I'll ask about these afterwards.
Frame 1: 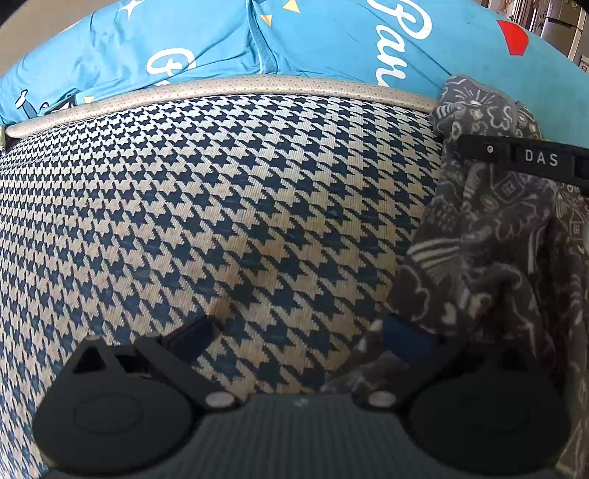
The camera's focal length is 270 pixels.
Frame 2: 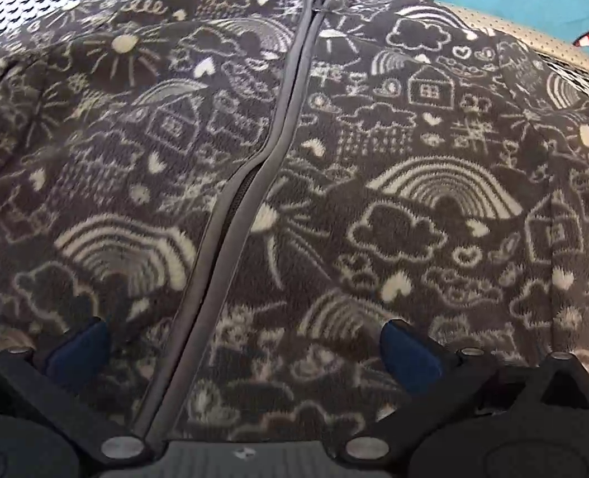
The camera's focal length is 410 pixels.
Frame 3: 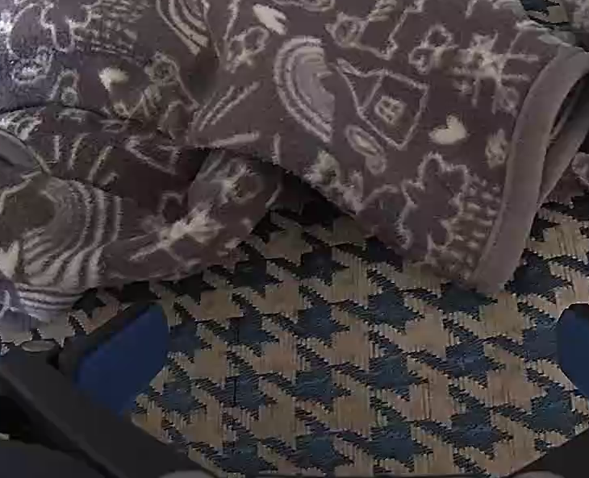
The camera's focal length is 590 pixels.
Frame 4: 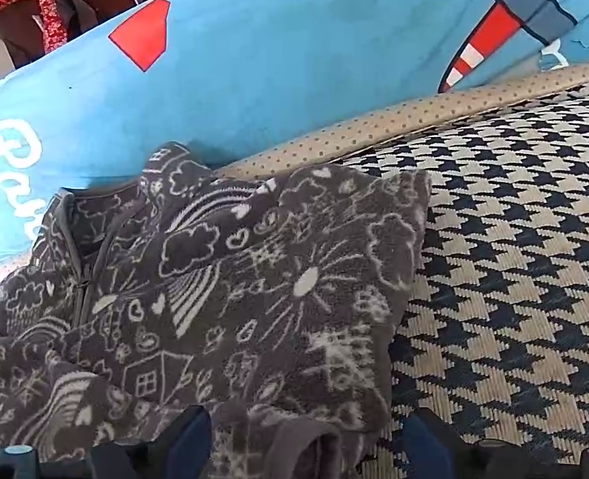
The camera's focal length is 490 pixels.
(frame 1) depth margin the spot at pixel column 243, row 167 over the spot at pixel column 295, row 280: 1.7 inches
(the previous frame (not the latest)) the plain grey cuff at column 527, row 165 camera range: 6.7 inches
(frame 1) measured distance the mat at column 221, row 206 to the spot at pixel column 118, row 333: 4.5 inches
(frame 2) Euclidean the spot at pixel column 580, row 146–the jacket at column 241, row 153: 8.2 inches
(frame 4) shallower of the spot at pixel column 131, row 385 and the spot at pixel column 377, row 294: the spot at pixel column 377, row 294
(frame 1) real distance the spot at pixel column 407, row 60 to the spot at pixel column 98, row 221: 14.7 inches
